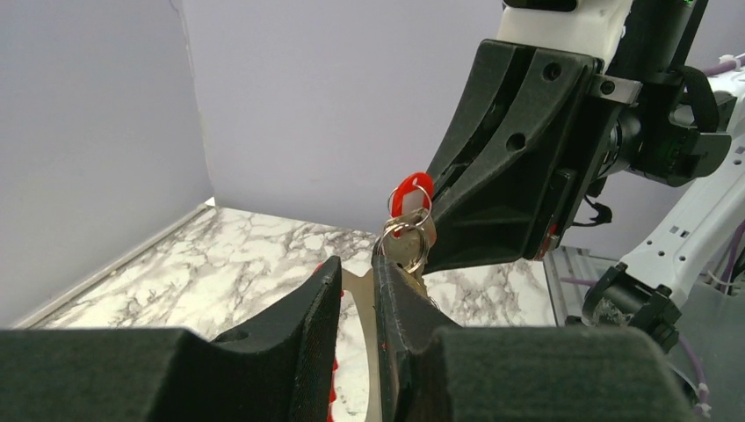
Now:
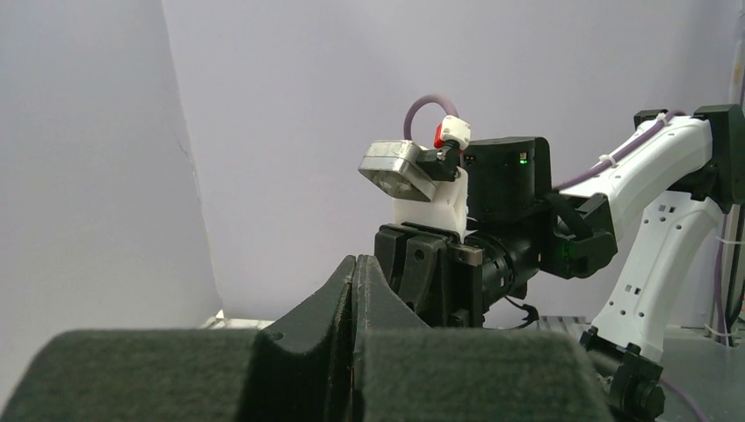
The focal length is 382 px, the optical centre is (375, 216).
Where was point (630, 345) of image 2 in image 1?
[661, 286]
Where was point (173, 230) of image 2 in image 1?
[162, 104]
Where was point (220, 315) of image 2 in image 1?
[211, 202]
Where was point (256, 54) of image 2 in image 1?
out of view
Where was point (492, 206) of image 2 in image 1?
moved
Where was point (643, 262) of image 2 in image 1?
[695, 203]
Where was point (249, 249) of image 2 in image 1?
[245, 136]
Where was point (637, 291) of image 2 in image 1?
[684, 234]
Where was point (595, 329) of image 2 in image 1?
[624, 265]
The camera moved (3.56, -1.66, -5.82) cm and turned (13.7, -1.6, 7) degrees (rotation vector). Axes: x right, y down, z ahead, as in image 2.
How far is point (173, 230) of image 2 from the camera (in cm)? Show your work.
Match in image 1: (162, 104)
Lens distortion: small
Corrected for the turn = (162, 104) rotated by (-13.7, 1.6, -7) degrees = (176, 224)
Parallax in y = 224 − 230 = -6 px, too small to triangulate
Depth by eye ≈ 81.2 cm
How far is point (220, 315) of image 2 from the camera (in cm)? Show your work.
Match in image 1: (211, 202)
Lens distortion: small
Corrected for the turn = (211, 202) rotated by (-13.7, 1.6, -7) degrees = (225, 314)
Parallax in x = 225 − 220 = 5 px, too small to triangulate
Depth by eye ≈ 95.1 cm
